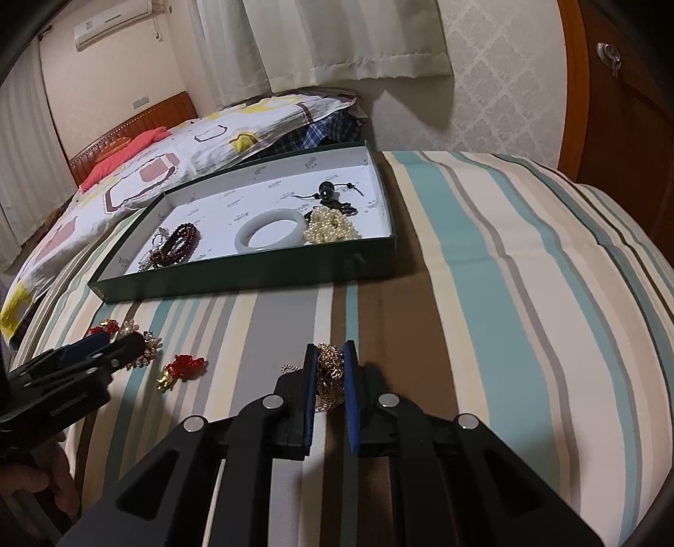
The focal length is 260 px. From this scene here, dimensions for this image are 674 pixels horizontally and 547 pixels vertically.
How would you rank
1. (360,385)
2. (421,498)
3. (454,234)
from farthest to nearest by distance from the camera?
(454,234)
(360,385)
(421,498)

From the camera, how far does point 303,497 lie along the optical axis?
0.093m

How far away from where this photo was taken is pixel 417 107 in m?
0.644

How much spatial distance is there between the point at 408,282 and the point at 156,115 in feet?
9.333

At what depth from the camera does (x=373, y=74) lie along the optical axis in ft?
2.056

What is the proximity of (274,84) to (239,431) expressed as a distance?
1.323 m

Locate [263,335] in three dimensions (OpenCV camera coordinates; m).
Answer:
(-0.043, 0.031, 0.164)

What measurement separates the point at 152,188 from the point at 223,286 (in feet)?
1.950

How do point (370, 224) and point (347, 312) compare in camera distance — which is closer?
point (347, 312)

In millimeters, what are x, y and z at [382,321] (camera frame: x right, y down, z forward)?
(33, 20, 154)

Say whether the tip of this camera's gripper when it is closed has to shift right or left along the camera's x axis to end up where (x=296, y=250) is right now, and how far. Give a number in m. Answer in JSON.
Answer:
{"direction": "left", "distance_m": 0.021}

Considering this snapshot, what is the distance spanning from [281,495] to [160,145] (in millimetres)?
1590

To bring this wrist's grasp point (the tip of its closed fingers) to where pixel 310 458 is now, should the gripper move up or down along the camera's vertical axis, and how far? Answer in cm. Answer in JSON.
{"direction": "down", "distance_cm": 4.7}

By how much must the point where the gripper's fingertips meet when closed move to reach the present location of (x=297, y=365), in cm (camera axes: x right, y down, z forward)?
(-1.9, 0.8, 1.6)

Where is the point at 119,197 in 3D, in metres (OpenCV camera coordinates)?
(-0.594, -0.260, 0.519)

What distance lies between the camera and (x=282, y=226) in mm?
244

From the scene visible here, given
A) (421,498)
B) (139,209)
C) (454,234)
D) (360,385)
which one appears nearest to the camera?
(421,498)

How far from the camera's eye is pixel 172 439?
5.3cm

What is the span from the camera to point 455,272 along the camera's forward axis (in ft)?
0.549

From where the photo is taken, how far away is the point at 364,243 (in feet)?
0.505

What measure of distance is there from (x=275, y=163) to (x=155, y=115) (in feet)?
8.514

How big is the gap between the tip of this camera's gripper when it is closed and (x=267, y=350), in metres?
0.047

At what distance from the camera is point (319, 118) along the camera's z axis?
73.0cm

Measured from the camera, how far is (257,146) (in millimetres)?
666

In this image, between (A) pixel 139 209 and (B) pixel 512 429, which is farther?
(A) pixel 139 209

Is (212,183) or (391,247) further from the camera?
(212,183)

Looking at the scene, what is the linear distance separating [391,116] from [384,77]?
165 millimetres
